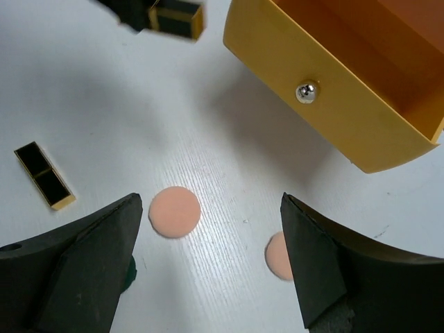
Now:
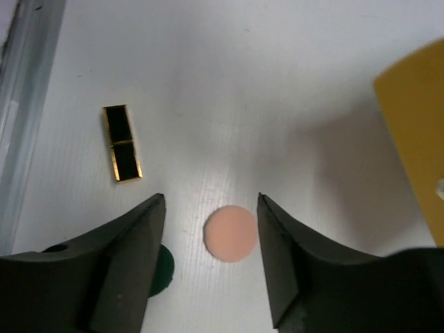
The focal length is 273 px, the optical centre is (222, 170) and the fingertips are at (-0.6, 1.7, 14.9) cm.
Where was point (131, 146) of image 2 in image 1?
[52, 174]
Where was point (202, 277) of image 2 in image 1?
[163, 259]
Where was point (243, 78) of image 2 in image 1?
[135, 83]
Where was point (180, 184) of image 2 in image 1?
[113, 189]
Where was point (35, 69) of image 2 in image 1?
out of view
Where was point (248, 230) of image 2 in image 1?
[189, 203]
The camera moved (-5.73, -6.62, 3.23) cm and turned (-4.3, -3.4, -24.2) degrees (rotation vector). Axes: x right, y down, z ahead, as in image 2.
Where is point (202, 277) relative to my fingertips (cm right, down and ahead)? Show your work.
Match in image 1: (163, 259)
Lens distortion: small
Corrected for the turn = (163, 259) rotated by (4.3, 3.4, 24.2) degrees = (154, 209)
Parallax in y = 209 − 277 = -68 px
Pixels from centre = 209 − 170 = 39 px
Depth = (focal length × move down − pixels from centre × move ahead) ÷ parallax = (273 × (-6.62) − 39 × 3.23) ÷ (-68) = (-1807.26 − 125.97) ÷ (-68) = -1933.23 ÷ (-68) = 28.4 cm
Right of the camera = (x − centre x) × depth ÷ focal length = (202 − 222) × 28.4 ÷ 273 = -2.1 cm
Down from the camera = (y − centre y) × depth ÷ focal length = (277 − 170) × 28.4 ÷ 273 = 11.1 cm
From the fingertips = (right, down, depth) − fingertips = (-2.1, 11.1, 28.4) − (-0.6, 1.7, 14.9) = (-1.5, 9.4, 13.5) cm
Is that point where the fingertips would close? no
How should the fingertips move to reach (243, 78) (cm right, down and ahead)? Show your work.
Match in image 1: (135, 83)
Lens distortion: small
Corrected for the turn = (135, 83) rotated by (4.3, 3.4, 24.2) degrees = (198, 36)
Parallax in x = 198 − 243 = -45 px
Pixels from centre = 198 − 222 = -24 px
Depth = (focal length × move right − pixels from centre × move ahead) ÷ parallax = (273 × (-5.73) − (-24) × 3.23) ÷ (-45) = (-1564.29 − (-77.52)) ÷ (-45) = -1486.77 ÷ (-45) = 33.0 cm
Right of the camera = (x − centre x) × depth ÷ focal length = (243 − 222) × 33.0 ÷ 273 = 2.5 cm
Down from the camera = (y − centre y) × depth ÷ focal length = (78 − 170) × 33.0 ÷ 273 = -11.1 cm
From the fingertips = (right, down, depth) − fingertips = (2.5, -11.1, 33.0) − (-0.6, 1.7, 14.9) = (3.1, -12.8, 18.1) cm
Is that point where the fingertips would close? no
